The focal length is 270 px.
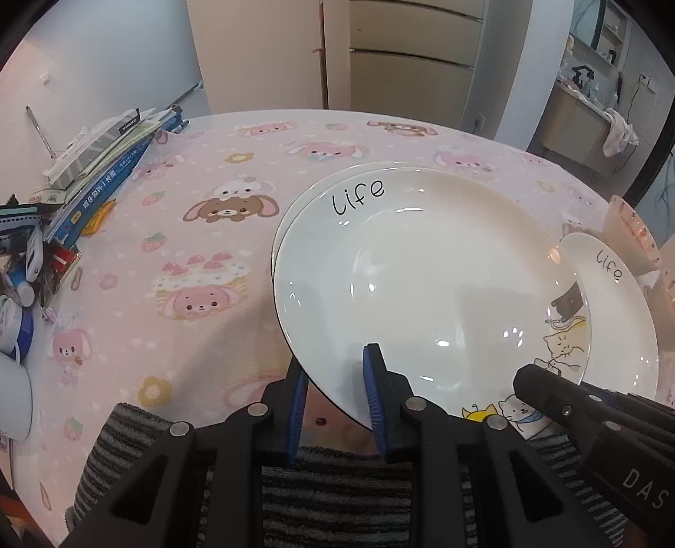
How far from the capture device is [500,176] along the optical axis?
0.912ft

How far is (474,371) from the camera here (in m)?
0.13

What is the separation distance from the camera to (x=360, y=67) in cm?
84.3

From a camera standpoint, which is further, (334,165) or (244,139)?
(244,139)

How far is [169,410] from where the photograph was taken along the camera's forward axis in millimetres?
135

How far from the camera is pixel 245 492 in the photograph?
41mm

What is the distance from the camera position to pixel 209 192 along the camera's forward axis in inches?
9.84

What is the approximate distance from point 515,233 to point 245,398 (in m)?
0.23

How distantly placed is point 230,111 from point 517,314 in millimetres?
1894

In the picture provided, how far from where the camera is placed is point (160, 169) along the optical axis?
284 mm

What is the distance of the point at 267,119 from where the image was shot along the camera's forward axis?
13.53 inches

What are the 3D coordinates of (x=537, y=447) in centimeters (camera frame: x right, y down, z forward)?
(12.8, 10.8, 10.5)

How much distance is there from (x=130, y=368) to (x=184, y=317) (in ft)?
0.21

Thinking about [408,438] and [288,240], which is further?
[288,240]

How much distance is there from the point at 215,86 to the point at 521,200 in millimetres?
1810

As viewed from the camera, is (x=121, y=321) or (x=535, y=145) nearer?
(x=121, y=321)

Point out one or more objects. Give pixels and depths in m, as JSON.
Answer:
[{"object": "pink cartoon tablecloth", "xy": [197, 237], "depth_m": 0.215}]

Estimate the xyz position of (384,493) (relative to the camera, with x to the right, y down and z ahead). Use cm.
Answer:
(2.2, 9.7, 8.7)
